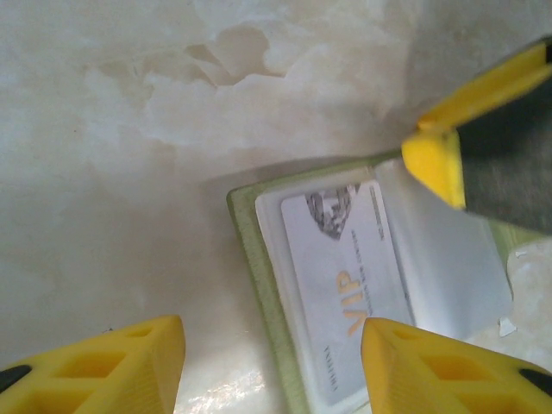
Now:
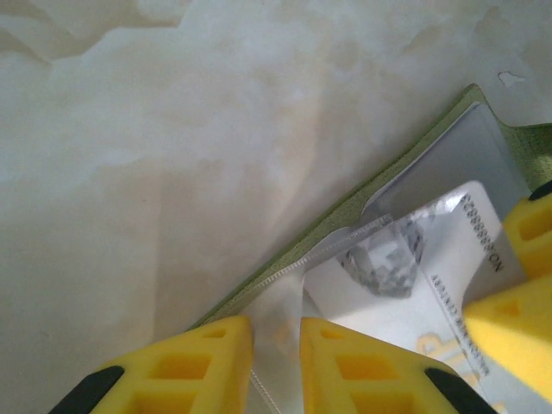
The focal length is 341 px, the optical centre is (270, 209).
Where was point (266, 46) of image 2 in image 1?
[331, 95]
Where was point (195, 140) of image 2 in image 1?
[286, 142]
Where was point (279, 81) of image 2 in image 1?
[335, 116]
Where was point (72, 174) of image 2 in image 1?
[220, 148]
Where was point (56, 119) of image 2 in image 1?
[216, 117]
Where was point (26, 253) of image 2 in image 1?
[190, 186]
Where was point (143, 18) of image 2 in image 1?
[266, 70]
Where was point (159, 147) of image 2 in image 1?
[266, 142]
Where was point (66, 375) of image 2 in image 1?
[200, 262]
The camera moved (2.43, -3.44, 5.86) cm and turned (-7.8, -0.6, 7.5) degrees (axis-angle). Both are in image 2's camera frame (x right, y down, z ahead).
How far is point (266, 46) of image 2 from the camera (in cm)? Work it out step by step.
In image 1: (331, 95)
Lens distortion: small
Corrected for the turn = (331, 95) rotated by (7.8, 0.6, -7.5) degrees = (319, 33)
Disparity in x = 319 - 266 = 53 px
Pixels from centre = 319 - 270 = 49 px
Depth = (focal length * move right - pixels from centre * move ahead) / disparity = (341 * 2.43 - 49 * 5.86) / 53 = (828.63 - 287.14) / 53 = 541.49 / 53 = 10.2 cm
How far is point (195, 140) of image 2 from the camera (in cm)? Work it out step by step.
In image 1: (286, 142)
Lens distortion: small
Corrected for the turn = (286, 142) rotated by (7.8, 0.6, -7.5) degrees = (278, 90)
Disparity in x = 278 - 195 = 83 px
Pixels from centre = 278 - 270 = 8 px
Depth = (focal length * move right - pixels from centre * move ahead) / disparity = (341 * 2.43 - 8 * 5.86) / 83 = (828.63 - 46.88) / 83 = 781.75 / 83 = 9.4 cm
